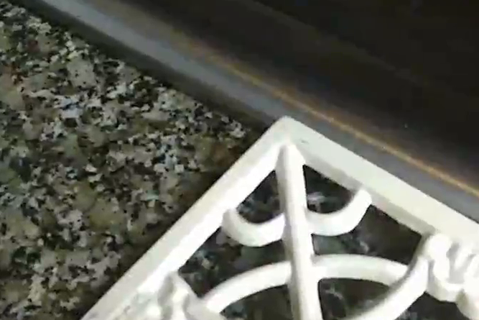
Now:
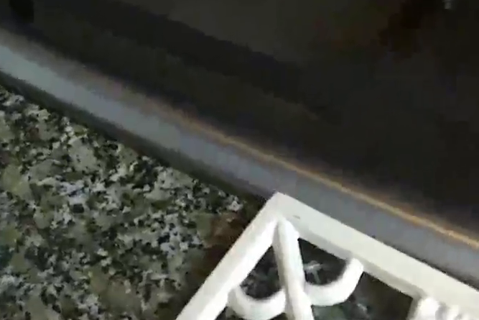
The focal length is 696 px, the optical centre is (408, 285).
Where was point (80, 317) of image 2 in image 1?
[60, 232]
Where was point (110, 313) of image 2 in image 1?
[93, 230]
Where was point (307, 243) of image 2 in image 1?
[312, 170]
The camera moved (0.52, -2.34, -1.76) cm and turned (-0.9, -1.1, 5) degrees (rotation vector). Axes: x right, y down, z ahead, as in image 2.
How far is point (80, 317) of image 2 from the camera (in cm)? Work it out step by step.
In image 1: (60, 232)
Lens distortion: too large to triangulate
Depth by eye ≈ 25.3 cm
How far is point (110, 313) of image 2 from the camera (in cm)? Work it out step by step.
In image 1: (93, 230)
Lens distortion: too large to triangulate
Depth by eye ≈ 25.3 cm
